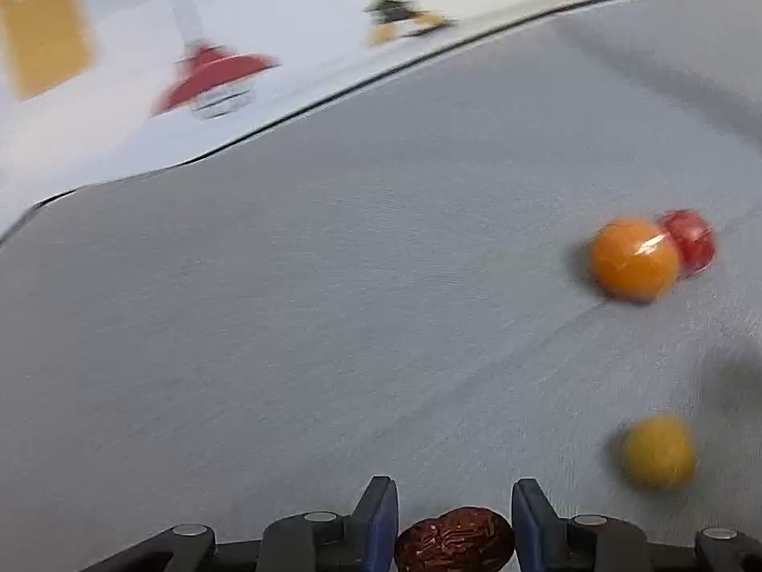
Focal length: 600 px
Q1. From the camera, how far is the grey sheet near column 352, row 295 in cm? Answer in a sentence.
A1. Its depth is about 24.6 cm.

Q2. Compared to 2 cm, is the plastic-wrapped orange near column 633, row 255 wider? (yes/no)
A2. yes

